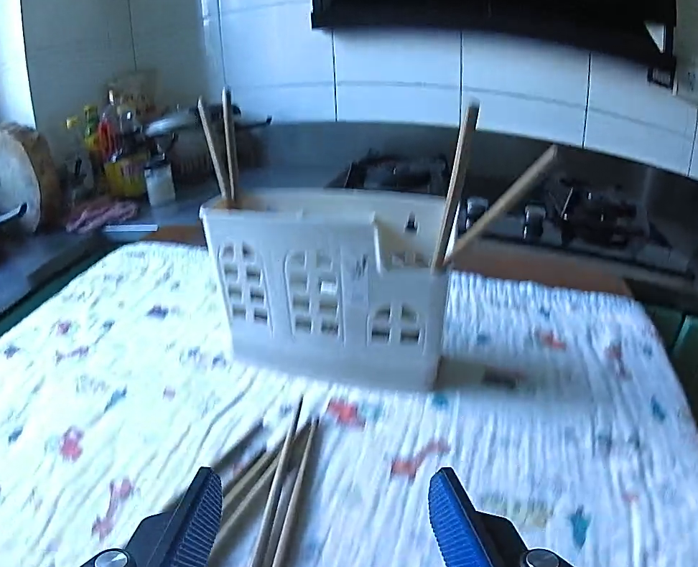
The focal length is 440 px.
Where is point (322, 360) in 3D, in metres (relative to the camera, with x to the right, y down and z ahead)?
(-0.021, 0.063, 0.359)

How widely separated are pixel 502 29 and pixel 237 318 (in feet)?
3.13

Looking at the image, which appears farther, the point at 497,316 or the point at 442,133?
the point at 442,133

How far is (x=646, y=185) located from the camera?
3.180 ft

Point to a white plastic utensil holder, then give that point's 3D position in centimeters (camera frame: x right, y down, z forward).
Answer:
[334,301], at (-1.0, 1.4, 33.1)

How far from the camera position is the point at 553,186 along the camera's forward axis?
0.91 m

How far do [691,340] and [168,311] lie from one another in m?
0.80

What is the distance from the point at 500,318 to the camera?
458 millimetres

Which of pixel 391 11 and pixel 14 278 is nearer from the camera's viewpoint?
pixel 14 278

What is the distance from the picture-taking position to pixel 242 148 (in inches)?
49.00

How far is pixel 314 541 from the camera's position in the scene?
0.23 metres

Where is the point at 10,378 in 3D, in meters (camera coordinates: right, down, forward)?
(-0.369, 0.086, 0.372)

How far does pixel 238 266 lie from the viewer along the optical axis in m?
0.35

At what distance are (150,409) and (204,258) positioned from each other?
0.32 m

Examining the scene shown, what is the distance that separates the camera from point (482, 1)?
87.7 centimetres

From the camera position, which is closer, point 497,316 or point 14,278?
point 497,316

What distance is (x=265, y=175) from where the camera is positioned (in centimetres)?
110.8

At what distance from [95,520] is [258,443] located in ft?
0.44
